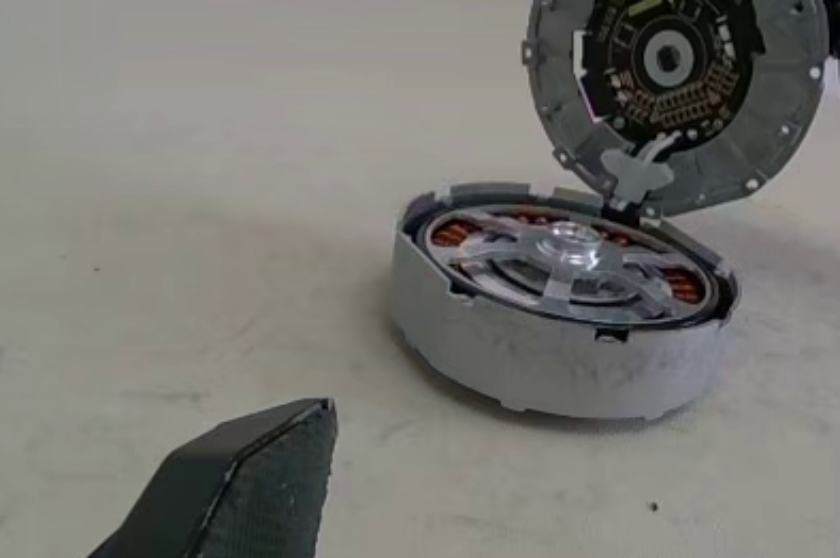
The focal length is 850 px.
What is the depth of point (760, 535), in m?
0.189
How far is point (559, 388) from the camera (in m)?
0.206
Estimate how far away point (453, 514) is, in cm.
17.4
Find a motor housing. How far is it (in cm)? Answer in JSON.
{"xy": [557, 326], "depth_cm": 19.7}
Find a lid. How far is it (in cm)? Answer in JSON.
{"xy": [679, 45], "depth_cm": 23.2}
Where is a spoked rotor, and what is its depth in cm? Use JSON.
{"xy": [580, 260], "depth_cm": 22.6}
